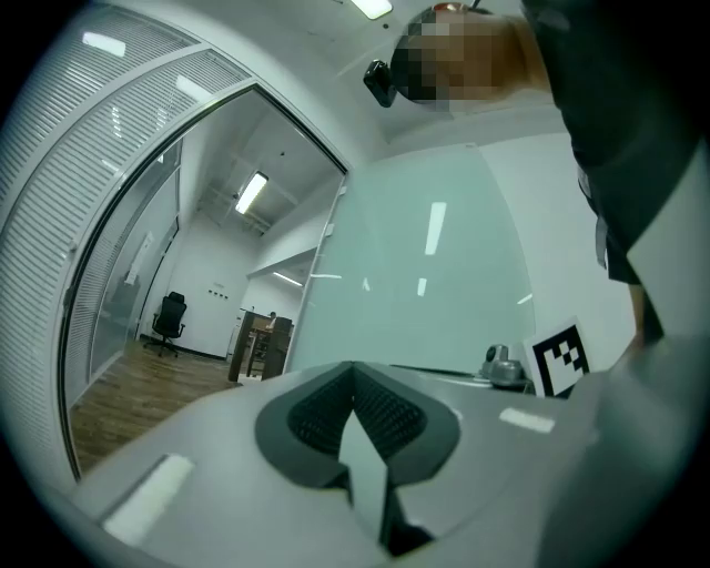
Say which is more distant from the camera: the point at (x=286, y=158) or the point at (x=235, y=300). The point at (x=235, y=300).
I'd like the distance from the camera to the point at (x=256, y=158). 2.06m.
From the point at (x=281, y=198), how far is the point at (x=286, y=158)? 0.85m.
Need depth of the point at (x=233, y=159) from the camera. 2.01m.
